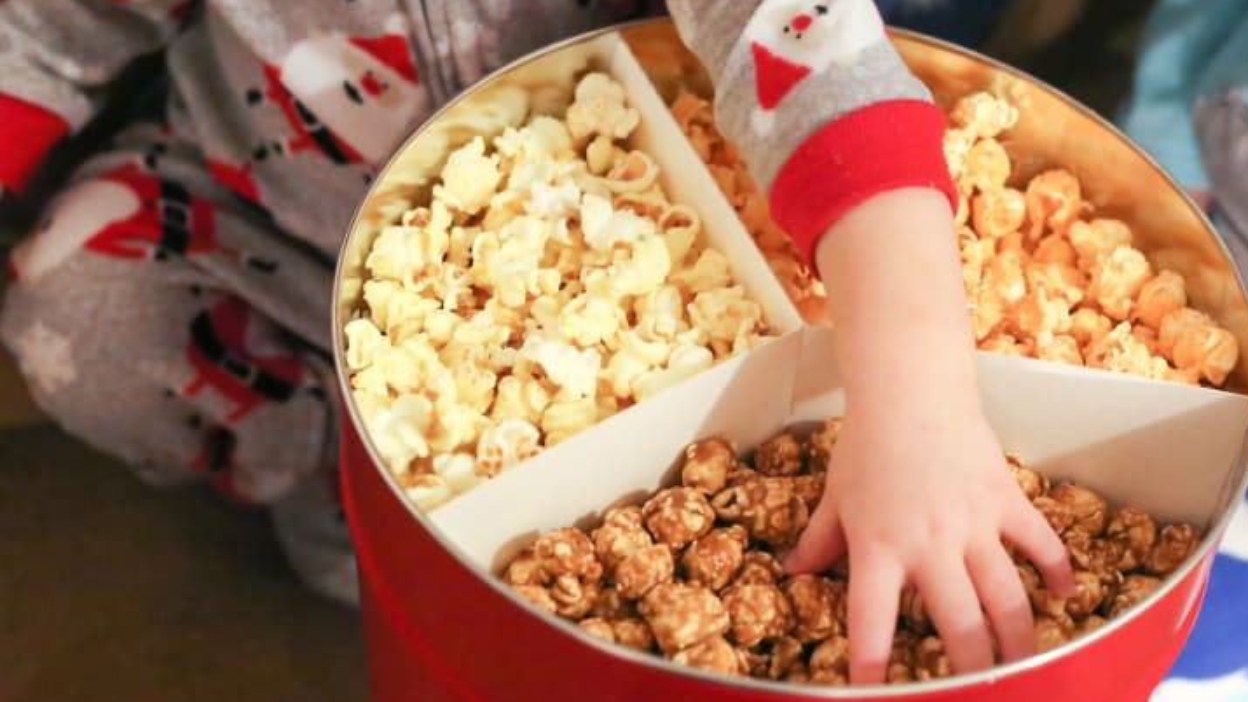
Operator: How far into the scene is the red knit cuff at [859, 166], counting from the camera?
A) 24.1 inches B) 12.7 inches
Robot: A
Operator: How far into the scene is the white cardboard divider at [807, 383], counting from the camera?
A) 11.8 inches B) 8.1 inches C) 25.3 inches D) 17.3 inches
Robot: C
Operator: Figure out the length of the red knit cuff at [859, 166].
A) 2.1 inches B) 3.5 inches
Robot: A
